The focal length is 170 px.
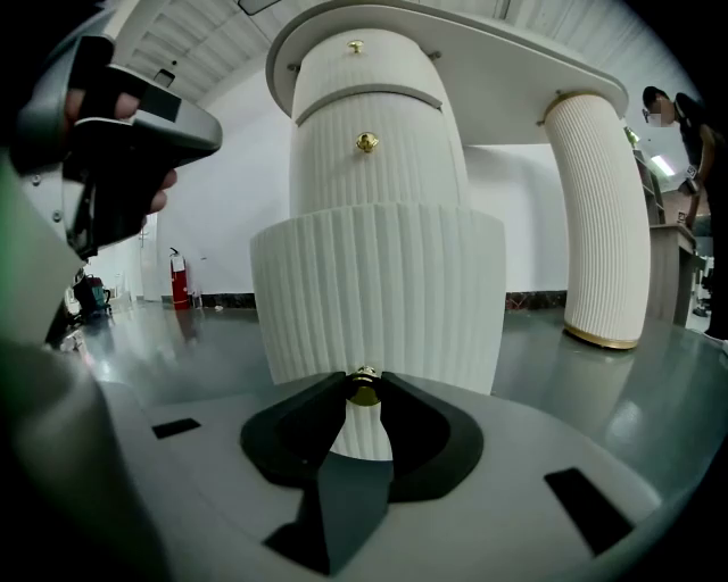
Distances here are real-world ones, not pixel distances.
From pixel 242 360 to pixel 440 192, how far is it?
60.2 centimetres

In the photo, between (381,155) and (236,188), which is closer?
(381,155)

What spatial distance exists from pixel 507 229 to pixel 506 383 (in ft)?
2.05

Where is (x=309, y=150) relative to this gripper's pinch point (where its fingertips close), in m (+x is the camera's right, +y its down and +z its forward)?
(-0.071, -0.258, 0.099)

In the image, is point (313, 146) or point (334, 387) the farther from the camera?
point (313, 146)

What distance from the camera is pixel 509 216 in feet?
1.85

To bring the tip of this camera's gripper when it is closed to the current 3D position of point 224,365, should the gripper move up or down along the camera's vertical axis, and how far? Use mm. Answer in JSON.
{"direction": "down", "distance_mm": 163}

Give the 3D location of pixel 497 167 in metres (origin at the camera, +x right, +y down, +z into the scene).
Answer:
(0.588, -0.532, 0.535)

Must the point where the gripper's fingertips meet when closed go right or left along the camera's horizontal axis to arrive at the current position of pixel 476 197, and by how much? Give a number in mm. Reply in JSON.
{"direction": "right", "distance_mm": 476}

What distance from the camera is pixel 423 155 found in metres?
0.18

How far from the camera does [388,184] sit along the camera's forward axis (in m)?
0.19

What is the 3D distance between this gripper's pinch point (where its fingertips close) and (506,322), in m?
0.70

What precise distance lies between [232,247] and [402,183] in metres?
1.13

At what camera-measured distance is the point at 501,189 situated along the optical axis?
0.55m

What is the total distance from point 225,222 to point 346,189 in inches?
46.24

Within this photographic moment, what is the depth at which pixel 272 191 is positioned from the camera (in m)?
0.80

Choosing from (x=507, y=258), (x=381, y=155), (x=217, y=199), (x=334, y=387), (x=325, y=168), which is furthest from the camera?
(x=217, y=199)

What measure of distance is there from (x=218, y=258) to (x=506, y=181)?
1.67 metres

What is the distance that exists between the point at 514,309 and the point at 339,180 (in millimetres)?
844

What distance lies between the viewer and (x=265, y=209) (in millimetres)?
823

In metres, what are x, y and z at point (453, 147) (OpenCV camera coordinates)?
(0.140, -0.220, 0.201)

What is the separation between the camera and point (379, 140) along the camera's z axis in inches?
6.89

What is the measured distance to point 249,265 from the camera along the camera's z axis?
2.899 feet

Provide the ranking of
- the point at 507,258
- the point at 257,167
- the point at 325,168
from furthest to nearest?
the point at 257,167
the point at 507,258
the point at 325,168

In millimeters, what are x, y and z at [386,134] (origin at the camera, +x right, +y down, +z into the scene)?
(30, -198, 173)

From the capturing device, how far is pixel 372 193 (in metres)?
0.19
